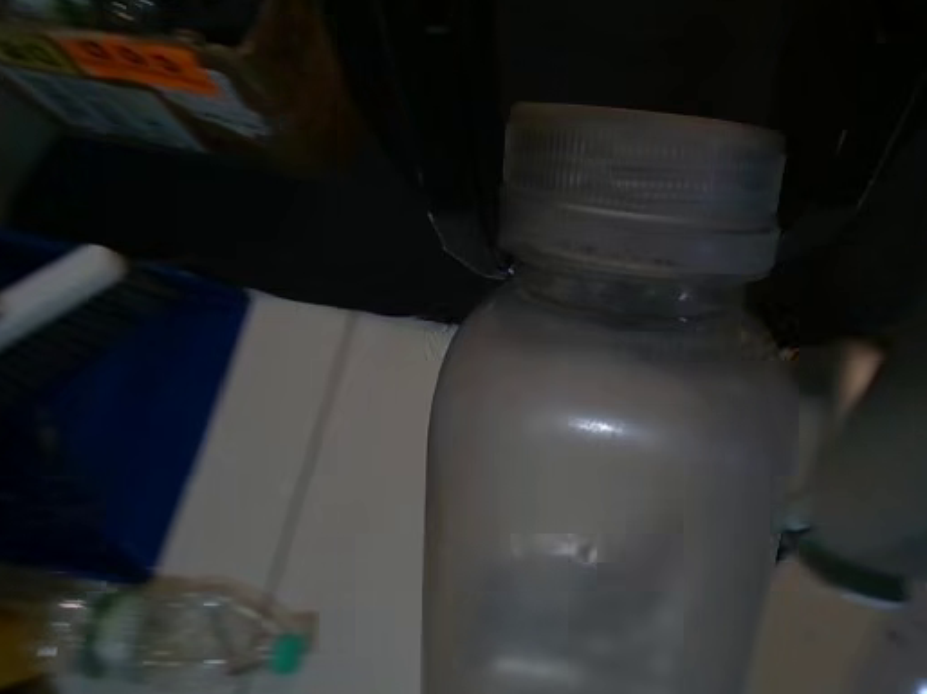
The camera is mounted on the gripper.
whats closer to the camera the bottle seen at <184, 633> or the white cap
Tell me briefly.
Answer: The closer one is the white cap.
To pick up the white cap, how wide is it across in inches? Tell me briefly.
Answer: I'd estimate 0.7 inches.
How much is the width of the bottle seen at <184, 633> in inches? Tell me briefly.
Answer: Maybe 2.7 inches.
How long is the white cap please in inches? Tell me briefly.
Answer: It's 1.3 inches long.
Need the bottle seen at <184, 633>'s length. Answer in inches. Tell me briefly.
Answer: About 6.6 inches.
